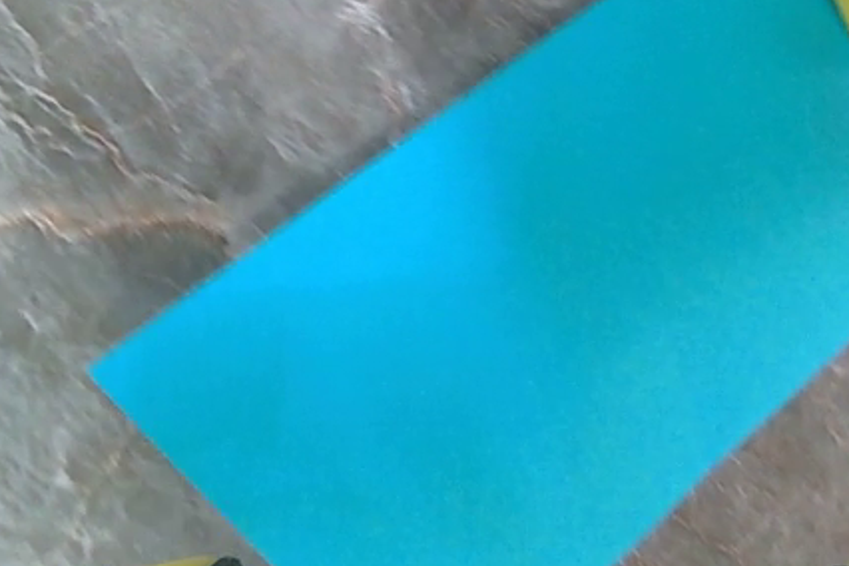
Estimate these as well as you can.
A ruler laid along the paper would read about 151 millimetres.
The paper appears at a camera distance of 137 millimetres.
